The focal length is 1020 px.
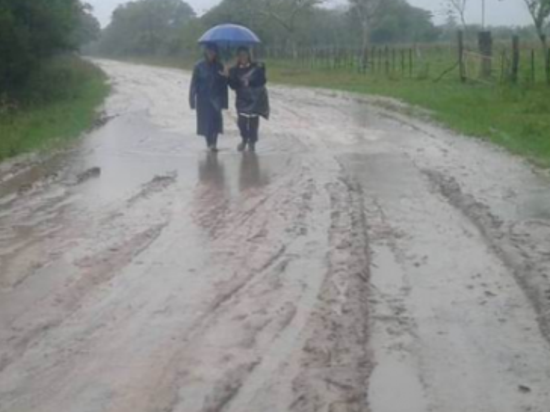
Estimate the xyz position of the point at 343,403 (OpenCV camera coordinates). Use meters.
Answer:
(0.37, 1.07, 5.54)

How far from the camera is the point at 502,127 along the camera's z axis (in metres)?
20.3

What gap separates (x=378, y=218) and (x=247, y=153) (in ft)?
20.7

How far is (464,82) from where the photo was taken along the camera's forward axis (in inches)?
1391

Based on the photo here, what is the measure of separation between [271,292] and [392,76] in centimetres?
3612

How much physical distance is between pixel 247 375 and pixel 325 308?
1.51 m

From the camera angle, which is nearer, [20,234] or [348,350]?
[348,350]

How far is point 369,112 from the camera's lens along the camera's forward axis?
85.0 ft

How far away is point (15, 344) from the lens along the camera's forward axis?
6525 mm

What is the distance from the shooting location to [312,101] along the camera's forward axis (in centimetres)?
3046

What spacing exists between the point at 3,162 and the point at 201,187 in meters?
4.70

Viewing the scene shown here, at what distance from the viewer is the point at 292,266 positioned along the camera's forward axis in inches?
342

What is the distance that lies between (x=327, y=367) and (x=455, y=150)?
1146 centimetres

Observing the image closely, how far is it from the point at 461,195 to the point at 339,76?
35.7 m

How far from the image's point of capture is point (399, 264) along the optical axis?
8.73 metres

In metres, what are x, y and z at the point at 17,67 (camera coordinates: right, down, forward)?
(-7.05, -3.81, 27.68)

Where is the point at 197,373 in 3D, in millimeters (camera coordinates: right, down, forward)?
(-458, 988, 5994)

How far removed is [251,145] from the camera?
1730 cm

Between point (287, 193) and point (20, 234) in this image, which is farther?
point (287, 193)

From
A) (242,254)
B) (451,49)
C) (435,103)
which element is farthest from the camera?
(451,49)

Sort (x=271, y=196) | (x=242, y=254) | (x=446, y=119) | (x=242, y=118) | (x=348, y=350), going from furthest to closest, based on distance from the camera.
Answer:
(x=446, y=119) → (x=242, y=118) → (x=271, y=196) → (x=242, y=254) → (x=348, y=350)

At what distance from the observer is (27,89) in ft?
95.5
